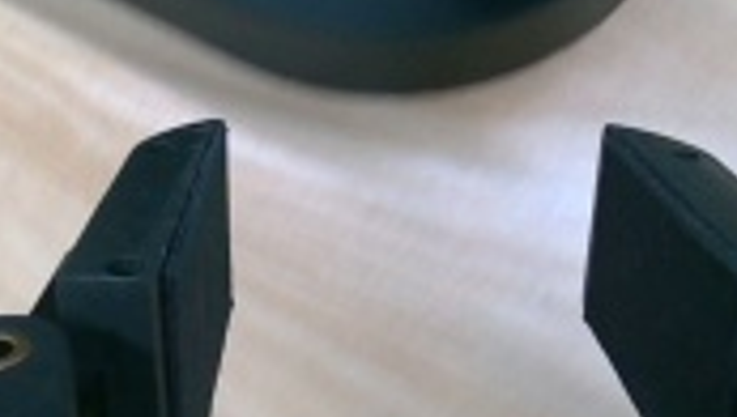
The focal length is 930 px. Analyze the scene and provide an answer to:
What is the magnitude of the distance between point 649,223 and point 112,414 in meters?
0.056

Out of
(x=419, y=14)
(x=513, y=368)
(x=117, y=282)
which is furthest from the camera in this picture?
(x=419, y=14)

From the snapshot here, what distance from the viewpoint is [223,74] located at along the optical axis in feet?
0.731

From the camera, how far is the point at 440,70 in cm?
20.6

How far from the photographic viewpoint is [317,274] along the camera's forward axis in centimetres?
20.5

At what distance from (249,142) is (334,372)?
0.058m

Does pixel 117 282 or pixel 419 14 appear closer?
pixel 117 282

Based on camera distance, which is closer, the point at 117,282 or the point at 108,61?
the point at 117,282

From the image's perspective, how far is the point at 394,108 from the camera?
218 millimetres

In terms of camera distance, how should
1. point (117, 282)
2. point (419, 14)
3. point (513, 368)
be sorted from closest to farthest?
point (117, 282) < point (513, 368) < point (419, 14)

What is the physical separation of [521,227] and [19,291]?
0.374 feet

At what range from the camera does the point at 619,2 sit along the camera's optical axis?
220 millimetres

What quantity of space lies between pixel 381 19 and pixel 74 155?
0.081 metres

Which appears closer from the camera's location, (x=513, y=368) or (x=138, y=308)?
(x=138, y=308)

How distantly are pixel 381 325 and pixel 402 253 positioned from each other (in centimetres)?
1.7

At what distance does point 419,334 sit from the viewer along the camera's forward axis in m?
0.200

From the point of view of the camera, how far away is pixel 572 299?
0.201 m

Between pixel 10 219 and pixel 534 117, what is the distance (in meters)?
0.124

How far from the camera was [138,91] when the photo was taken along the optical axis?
0.223 meters

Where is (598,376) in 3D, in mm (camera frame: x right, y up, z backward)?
(47, -35, -195)

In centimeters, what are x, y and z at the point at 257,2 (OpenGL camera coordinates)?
(-2.8, 5.2, -22.9)

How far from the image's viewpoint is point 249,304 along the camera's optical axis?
204 mm

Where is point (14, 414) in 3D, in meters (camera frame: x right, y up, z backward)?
(-0.025, -0.015, -0.065)
